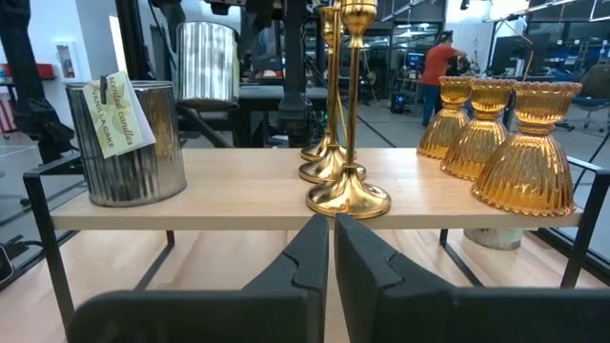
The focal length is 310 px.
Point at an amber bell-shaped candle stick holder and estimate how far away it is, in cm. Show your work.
Location: (524, 181)
Opposite edges: (523, 213), (529, 83)
Size in the image = sqrt((529 - 523)**2 + (213 - 83)**2) = 130 px
Physical size ~ 9.6 cm
Distance from the camera = focal length * physical size / size in the image = 310 * 9.6 / 130 = 22.9 cm
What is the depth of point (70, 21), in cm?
422.4
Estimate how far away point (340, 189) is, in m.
0.233
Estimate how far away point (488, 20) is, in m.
3.950
